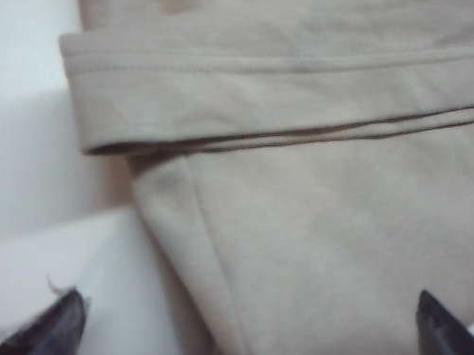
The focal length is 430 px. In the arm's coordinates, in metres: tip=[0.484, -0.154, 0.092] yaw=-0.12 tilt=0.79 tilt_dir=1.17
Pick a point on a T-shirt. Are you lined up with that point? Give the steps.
T-shirt: at (356, 218)
Spot straight below the gripper: (228, 292)
Error right in the image ≈ 0.045 m
Error up in the image ≈ 0.022 m
Image right, in the arm's axes = (cos(yaw), sin(yaw)) = (cos(-0.12), sin(-0.12)) = (0.993, -0.120)
Image up, in the arm's axes = (-sin(yaw), cos(yaw)) = (0.120, 0.993)
Move = error right × image right + error up × image up = 0.045 × (0.993, -0.120) + 0.022 × (0.120, 0.993) = (0.047, 0.016) m
Target = tip + move = (0.484, -0.154) + (0.047, 0.016) = (0.531, -0.138) m
Length of the move = √(0.047² + 0.016²) = 0.050 m
Lined up (within 0.02 m)? 0.050 ≥ 0.02, so no
